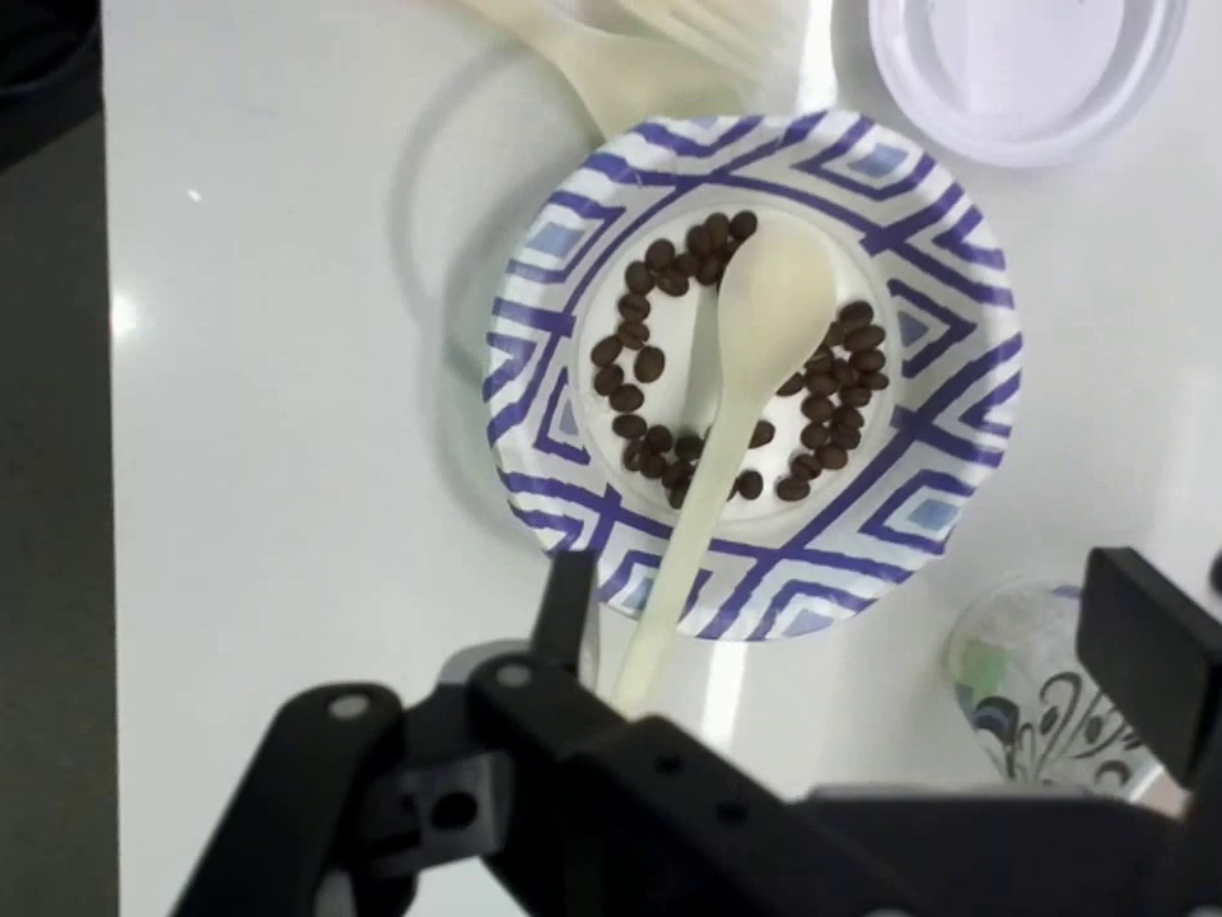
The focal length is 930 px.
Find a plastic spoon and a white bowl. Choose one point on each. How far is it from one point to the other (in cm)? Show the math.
Plastic spoon: pixel (775, 307), depth ≈ 28.2 cm
White bowl: pixel (1018, 78), depth ≈ 27.3 cm
Offset across the image ≈ 9.6 cm
Depth offset = 28.2 - 27.3 = 0.9 cm
Distance = sqrt(offset across the image^2 + depth offset^2) = sqrt(9.6^2 + 0.9^2) = 9.6 cm
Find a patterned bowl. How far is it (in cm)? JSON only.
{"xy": [810, 558], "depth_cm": 29.0}
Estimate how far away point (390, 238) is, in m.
0.268
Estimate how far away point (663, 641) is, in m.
0.286
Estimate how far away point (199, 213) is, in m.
0.259
